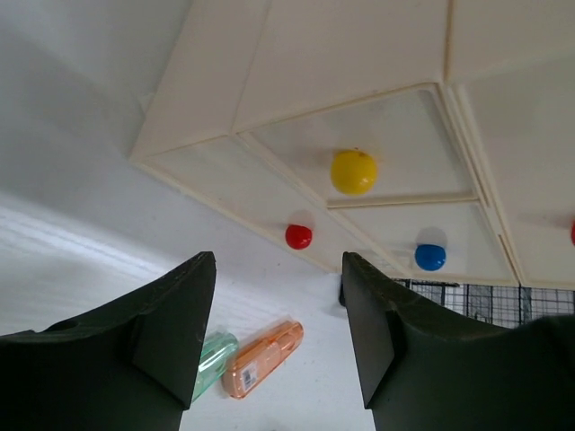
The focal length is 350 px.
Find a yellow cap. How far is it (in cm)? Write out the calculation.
Pixel: (354, 168)
Edge pixels: (331, 172), (376, 172)
Size in pixels = 376 - 331 = 45 px
Physical size ≈ 1.8 cm
Distance from the camera = focal length · physical size / size in pixels = 350 · 1.8 / 45 = 14.0 cm
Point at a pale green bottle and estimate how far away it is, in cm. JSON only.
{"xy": [220, 347], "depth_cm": 22.6}
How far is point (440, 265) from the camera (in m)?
0.219
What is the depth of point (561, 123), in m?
0.099
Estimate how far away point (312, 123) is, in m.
0.122
